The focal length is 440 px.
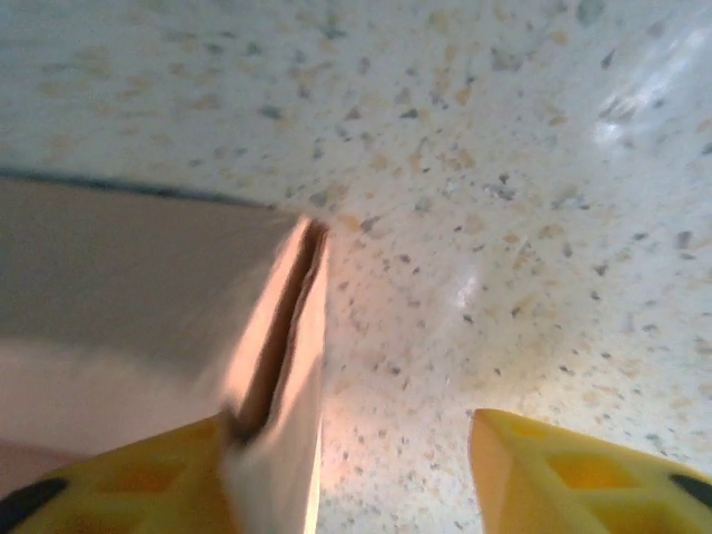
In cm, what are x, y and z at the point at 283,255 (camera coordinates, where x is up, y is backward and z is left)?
(0.3, -7.4, 1.3)

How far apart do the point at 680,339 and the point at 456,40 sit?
2.76 inches

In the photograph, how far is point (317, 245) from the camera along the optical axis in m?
0.079

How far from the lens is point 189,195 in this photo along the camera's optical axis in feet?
0.252

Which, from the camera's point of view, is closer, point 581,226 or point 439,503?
point 581,226

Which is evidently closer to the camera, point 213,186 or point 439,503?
point 213,186

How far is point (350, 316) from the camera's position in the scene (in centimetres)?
8.9

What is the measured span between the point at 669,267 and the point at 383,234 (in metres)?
0.049

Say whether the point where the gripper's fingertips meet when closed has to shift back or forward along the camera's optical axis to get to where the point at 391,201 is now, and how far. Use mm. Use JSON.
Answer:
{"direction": "back", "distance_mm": 20}

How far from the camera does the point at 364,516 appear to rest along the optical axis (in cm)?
14.4

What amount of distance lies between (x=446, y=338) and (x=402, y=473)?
0.056 metres

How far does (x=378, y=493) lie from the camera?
5.25 inches

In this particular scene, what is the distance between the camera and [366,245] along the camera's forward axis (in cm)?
7.8

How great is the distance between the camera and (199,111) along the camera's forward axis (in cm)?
6.7

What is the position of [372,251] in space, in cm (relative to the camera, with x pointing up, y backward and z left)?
(0.4, -7.9, -0.3)

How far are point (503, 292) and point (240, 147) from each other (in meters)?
0.053

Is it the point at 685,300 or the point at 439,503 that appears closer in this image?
the point at 685,300

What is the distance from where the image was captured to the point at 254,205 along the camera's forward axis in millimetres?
76

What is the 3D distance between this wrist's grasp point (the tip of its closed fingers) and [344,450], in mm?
32

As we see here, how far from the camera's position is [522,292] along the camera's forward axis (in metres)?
0.080

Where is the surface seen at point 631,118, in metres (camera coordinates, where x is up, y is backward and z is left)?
(0.021, -0.060, -0.038)

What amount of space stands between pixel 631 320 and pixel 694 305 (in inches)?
0.41

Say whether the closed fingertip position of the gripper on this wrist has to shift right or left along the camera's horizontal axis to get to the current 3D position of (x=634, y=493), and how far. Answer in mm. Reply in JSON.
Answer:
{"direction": "right", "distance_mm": 36}

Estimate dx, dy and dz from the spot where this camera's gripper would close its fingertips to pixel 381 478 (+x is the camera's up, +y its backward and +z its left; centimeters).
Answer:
(-2.6, -3.5, -0.5)

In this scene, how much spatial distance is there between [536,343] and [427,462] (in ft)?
0.171
